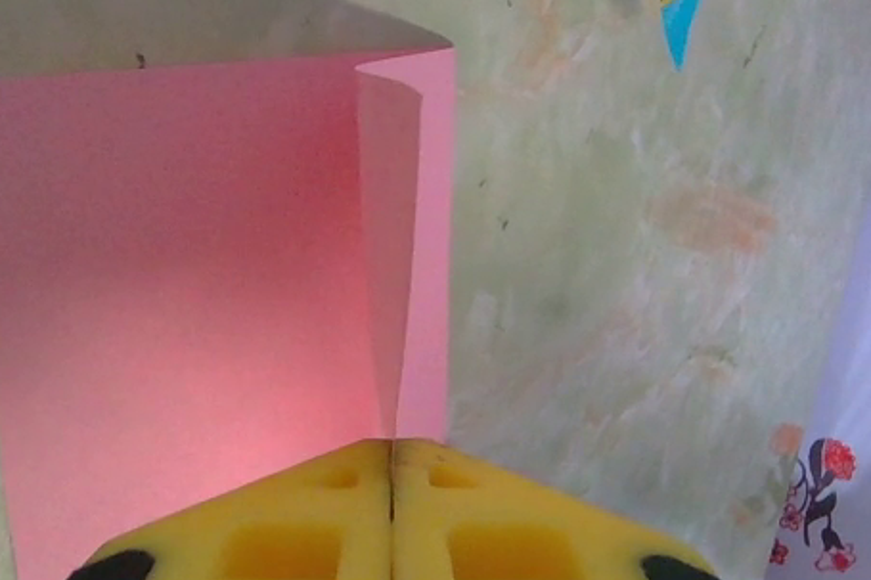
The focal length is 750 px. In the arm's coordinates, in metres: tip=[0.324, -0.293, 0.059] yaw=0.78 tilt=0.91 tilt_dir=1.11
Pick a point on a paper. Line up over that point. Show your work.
Paper: at (177, 253)
Spot straight below the gripper: (192, 335)
Gap right in the image ~ -0.001 m
Gap up in the image ~ 0.014 m
Image right, in the arm's axes = (cos(yaw), sin(yaw)) = (cos(0.78), sin(0.78)) = (0.711, 0.703)
Image up, in the arm's axes = (-sin(yaw), cos(yaw)) = (-0.703, 0.711)
Move = gap right * image right + gap up * image up = -0.001 * (0.711, 0.703) + 0.014 * (-0.703, 0.711) = (-0.011, 0.009) m
Target = tip + move = (0.324, -0.293) + (-0.011, 0.009) = (0.313, -0.284) m
Distance to move = sqrt((-0.011)**2 + 0.009**2) = 0.014 m
Lined up to begin with (within 0.02 m)? 0.014 < 0.02, so yes
